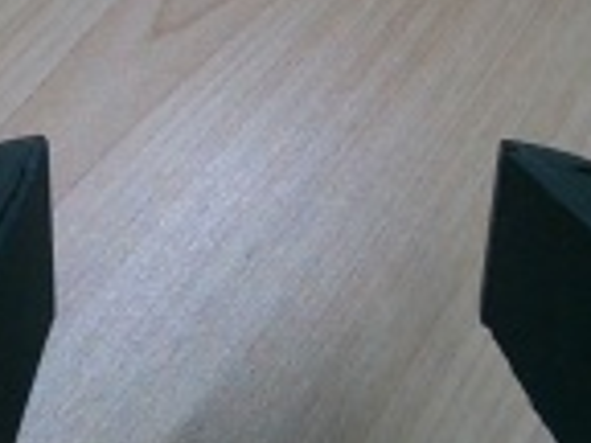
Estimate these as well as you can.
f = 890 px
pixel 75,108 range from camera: 16 cm
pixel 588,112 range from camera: 16 cm
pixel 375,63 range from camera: 16 cm
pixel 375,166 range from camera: 15 cm
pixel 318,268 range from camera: 14 cm
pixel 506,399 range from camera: 13 cm
